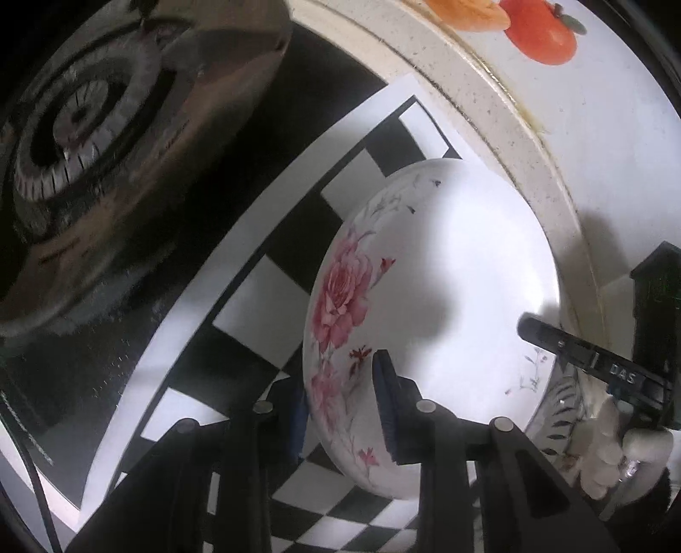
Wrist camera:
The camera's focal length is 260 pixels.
the rose-patterned plate @ x=447, y=289 depth value: 13.7 centimeters.
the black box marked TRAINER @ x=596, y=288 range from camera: Not in view.
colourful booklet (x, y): No colourful booklet in this image.
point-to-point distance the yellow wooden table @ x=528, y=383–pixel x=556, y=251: No yellow wooden table in this image.
